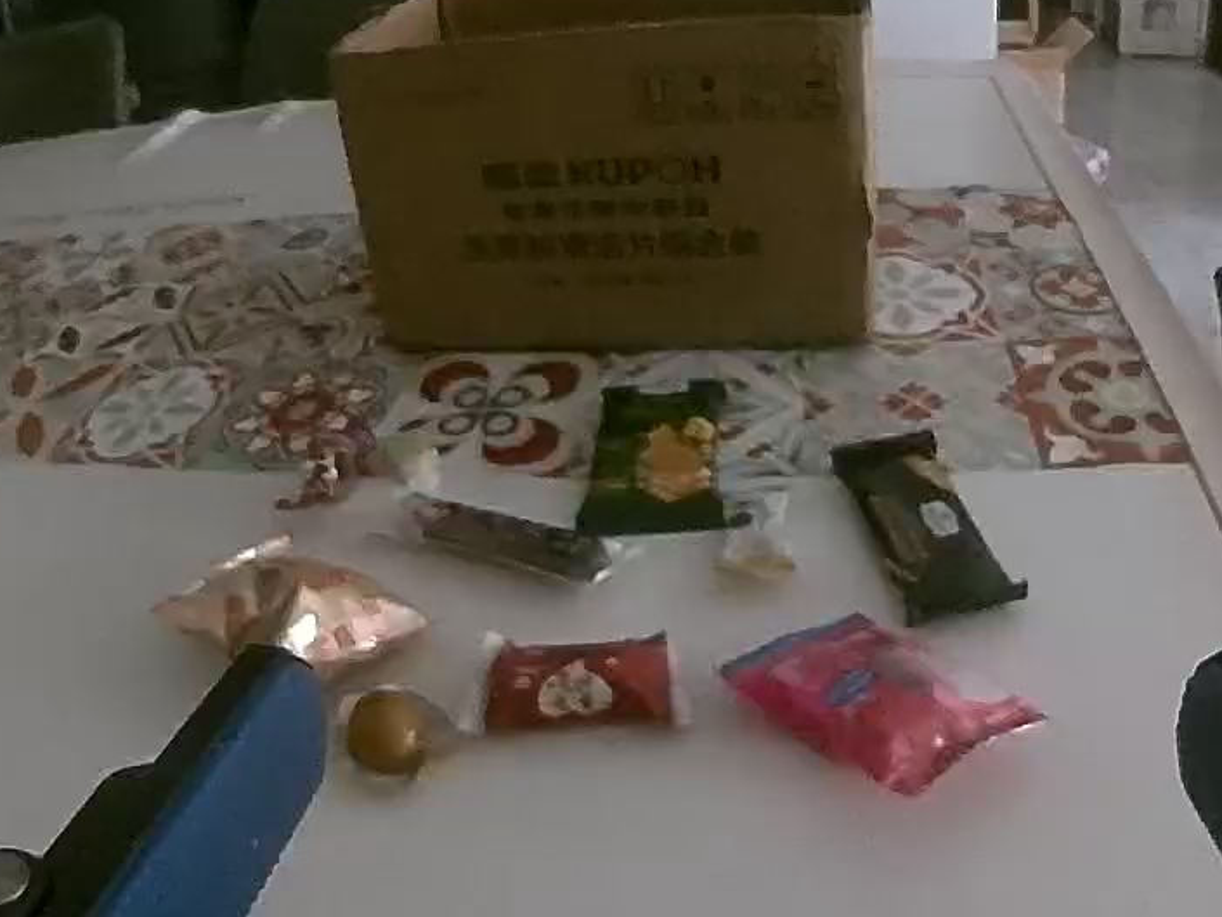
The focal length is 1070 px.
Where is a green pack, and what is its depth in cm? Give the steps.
Position in the image: (661, 463)
Edges: (589, 461), (717, 456)
Size in pixels = sqrt((717 - 589)^2 + (461 - 456)^2) = 128 px
True size: about 4.9 cm
Distance = focal length * true size / size in pixels = 1070 * 4.9 / 128 = 41.0 cm
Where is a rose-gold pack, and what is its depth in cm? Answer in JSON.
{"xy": [297, 611], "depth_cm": 29.5}
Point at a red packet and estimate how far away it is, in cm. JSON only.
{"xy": [583, 683], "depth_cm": 29.2}
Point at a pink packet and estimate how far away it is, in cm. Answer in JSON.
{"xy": [877, 701], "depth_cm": 27.0}
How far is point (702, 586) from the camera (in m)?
0.350
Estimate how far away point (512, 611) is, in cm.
34.2
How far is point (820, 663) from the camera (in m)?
0.289
